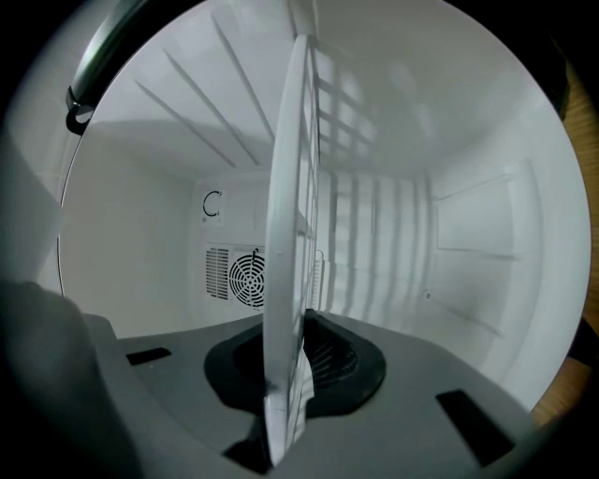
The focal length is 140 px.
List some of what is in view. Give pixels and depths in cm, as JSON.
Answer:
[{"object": "shelf", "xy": [290, 234], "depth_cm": 4.9}, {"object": "fan vent", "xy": [244, 276], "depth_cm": 19.6}]

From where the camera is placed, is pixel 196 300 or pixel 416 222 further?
pixel 196 300

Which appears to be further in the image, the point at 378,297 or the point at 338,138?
the point at 378,297

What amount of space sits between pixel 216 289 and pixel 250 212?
138mm

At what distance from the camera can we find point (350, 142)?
12.7 centimetres

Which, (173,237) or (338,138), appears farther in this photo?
(173,237)

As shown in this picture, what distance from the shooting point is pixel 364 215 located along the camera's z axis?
177mm

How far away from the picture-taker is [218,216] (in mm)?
209

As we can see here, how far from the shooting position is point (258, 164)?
17.9 cm

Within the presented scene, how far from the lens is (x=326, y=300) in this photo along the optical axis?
0.600ft

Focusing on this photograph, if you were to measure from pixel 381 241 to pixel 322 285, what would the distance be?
9.9 centimetres

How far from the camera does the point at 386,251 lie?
174mm

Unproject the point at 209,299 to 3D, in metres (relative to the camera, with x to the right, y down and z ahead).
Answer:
(-0.156, 0.106, 0.208)

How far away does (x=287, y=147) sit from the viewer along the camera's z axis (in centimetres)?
4.8

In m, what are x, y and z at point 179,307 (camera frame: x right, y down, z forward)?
(-0.203, 0.116, 0.181)

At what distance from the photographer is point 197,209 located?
212 mm

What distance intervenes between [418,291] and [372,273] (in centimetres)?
8.4

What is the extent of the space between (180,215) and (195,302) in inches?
6.10
